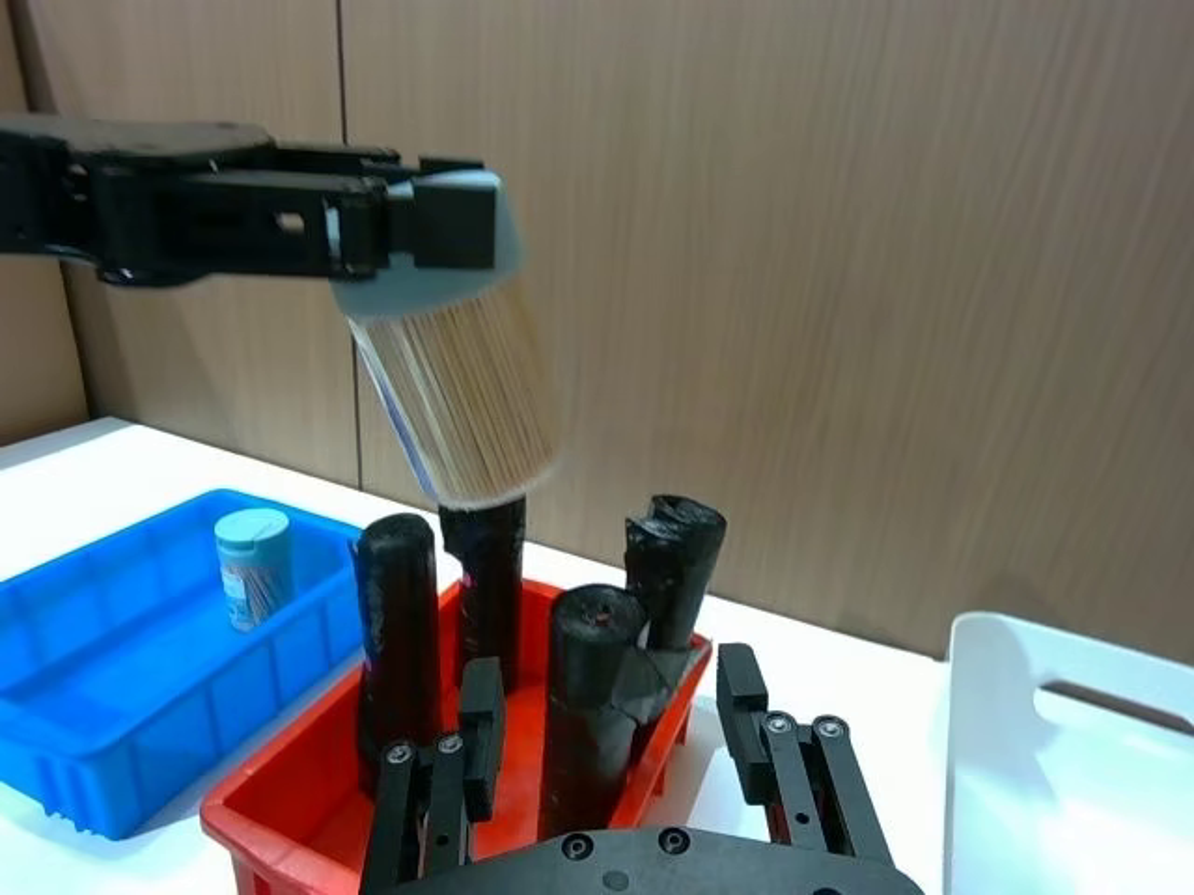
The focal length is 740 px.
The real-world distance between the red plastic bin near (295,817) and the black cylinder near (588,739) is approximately 0.166 metres.
